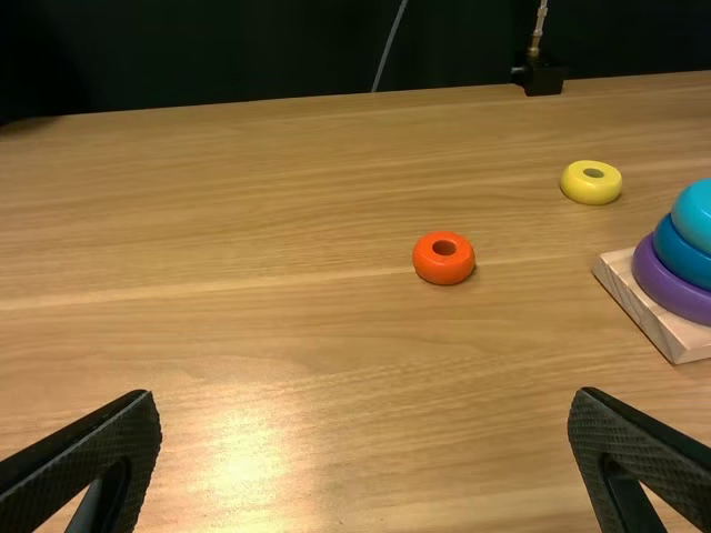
Compute the depth of point column 563, row 120 in camera coordinates. Roughly is fine. -> Somewhere near 19 inches.
I'd like the distance from the camera to point column 229, row 502. Roughly is fine. -> The depth is 8 inches.
By what amount is point column 399, row 58 deeper than point column 692, row 224? Roughly is fine. -> Depth difference is 14 inches.
How far away from the viewer does point column 393, row 159 sit? Roughly is fine. -> 17 inches, roughly.
How far away does point column 373, row 284 sit from the point where this was shot? Roughly is fine. -> It's about 12 inches away.
Say the depth of point column 2, row 234. Roughly is fine. -> It's roughly 15 inches from the lens.
how far is it point column 373, row 284 to point column 393, row 159
Roughly is fine. -> ~7 inches
What is the distance between point column 2, row 234 and point column 692, row 224, measured point to point? Roughly is fine. -> Approximately 20 inches.
